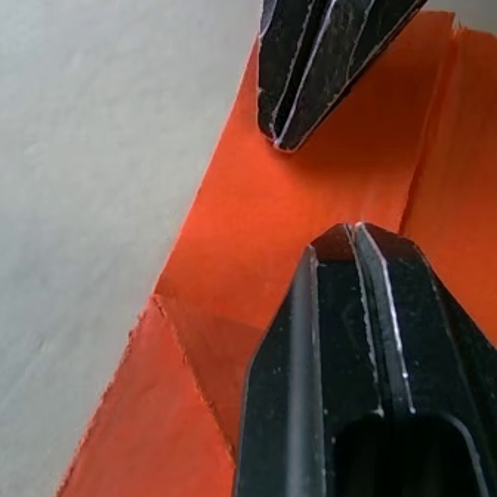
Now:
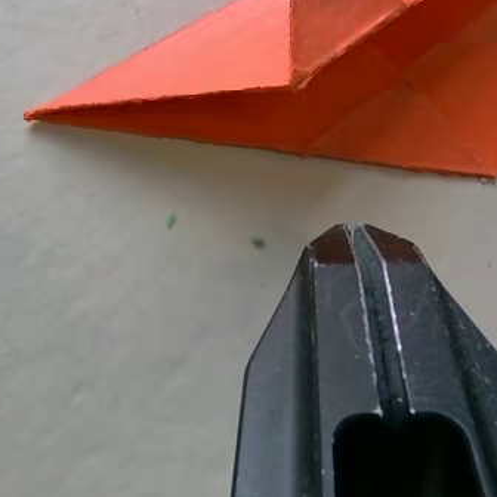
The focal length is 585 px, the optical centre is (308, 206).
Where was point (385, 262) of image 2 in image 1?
on the gripper
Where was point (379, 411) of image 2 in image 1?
on the gripper
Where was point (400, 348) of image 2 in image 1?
on the gripper
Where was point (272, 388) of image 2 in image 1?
on the gripper
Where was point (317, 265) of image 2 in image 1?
on the gripper
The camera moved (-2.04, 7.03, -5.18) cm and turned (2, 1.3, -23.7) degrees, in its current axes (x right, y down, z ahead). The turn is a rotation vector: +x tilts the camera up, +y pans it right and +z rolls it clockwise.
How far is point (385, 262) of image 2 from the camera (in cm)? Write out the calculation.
Match in image 1: it moves with the camera, so can't triangulate
Depth by eye ≈ 7.3 cm
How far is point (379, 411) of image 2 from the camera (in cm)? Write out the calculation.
Match in image 1: it moves with the camera, so can't triangulate
Depth by eye ≈ 5.7 cm
